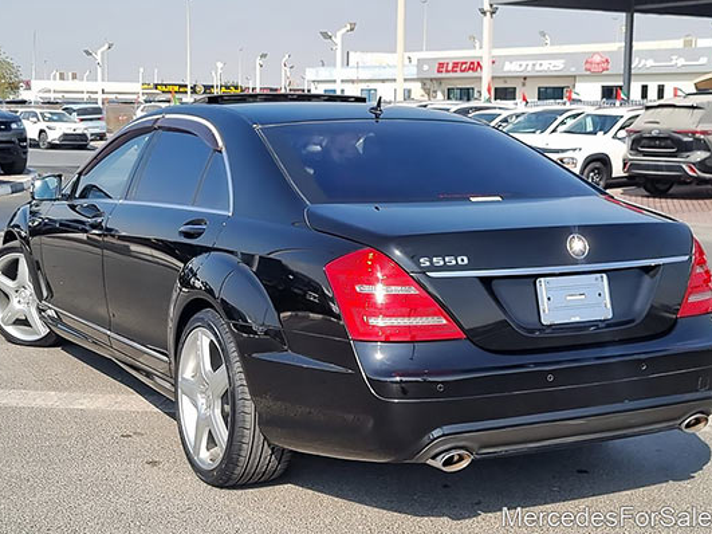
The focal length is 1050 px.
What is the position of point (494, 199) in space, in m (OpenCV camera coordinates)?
(0.57, -0.28, 4.33)

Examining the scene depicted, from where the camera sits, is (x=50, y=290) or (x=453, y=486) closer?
(x=453, y=486)

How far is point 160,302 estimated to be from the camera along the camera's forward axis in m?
4.77

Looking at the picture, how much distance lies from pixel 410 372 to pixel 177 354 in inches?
55.5

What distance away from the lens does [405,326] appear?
11.8 ft

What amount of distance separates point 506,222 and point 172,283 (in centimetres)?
157

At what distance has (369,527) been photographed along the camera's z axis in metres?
3.91

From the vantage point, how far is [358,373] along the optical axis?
360 centimetres

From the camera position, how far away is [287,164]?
437 centimetres

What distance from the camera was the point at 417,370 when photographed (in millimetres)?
3546

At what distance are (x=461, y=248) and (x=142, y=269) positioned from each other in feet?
6.02

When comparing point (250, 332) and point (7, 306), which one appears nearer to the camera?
point (250, 332)

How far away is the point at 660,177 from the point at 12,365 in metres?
13.6

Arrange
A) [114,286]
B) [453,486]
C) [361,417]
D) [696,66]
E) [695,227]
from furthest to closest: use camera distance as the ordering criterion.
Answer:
1. [696,66]
2. [695,227]
3. [114,286]
4. [453,486]
5. [361,417]

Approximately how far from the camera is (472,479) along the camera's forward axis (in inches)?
174

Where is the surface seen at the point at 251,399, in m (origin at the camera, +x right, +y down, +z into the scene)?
(-0.40, 0.50, 4.01)

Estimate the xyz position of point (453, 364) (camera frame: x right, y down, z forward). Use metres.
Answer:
(0.33, 0.33, 3.58)

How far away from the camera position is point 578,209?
4187 millimetres

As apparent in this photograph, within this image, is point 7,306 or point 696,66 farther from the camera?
point 696,66

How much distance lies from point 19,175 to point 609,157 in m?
12.3

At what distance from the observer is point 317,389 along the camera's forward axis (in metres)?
3.74

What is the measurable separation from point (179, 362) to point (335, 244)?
116 cm

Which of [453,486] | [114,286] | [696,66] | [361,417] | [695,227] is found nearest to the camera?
[361,417]
